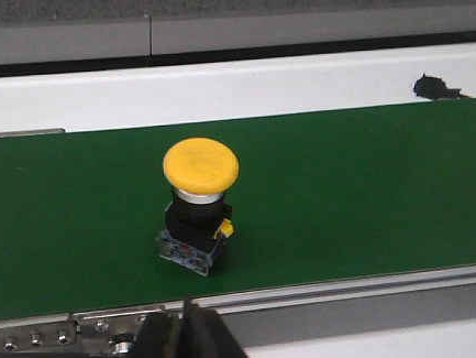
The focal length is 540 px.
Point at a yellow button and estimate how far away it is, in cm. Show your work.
Position in the image: (199, 164)
Opposite edges: (164, 166), (238, 166)
Size in the image = 238 - 164 = 74 px
True size ≈ 3.7 cm
Distance = focal length × true size / size in the image = 540 × 3.7 / 74 = 27.0 cm
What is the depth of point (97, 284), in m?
0.311
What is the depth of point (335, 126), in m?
0.403
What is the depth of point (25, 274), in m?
0.314
